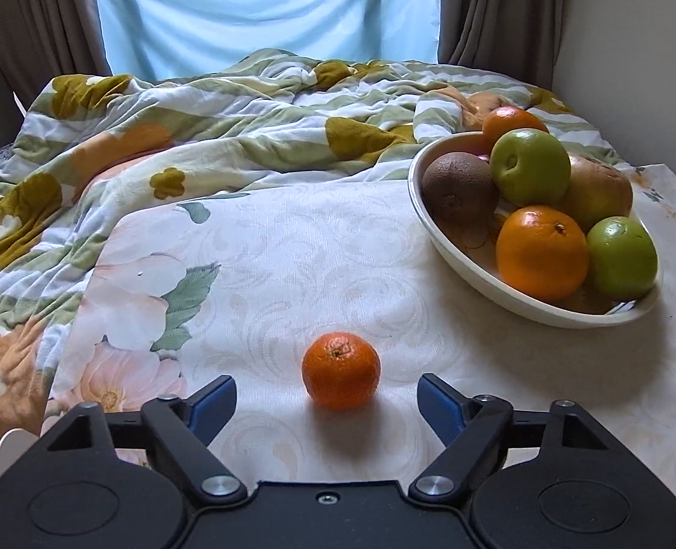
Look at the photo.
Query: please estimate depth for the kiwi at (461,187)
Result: 8.5 inches
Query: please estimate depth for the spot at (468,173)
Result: 8.6 inches
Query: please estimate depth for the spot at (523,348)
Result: 7.2 inches
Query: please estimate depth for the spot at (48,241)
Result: 22.3 inches
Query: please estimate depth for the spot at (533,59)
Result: 42.6 inches
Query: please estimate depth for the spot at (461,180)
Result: 8.5 inches
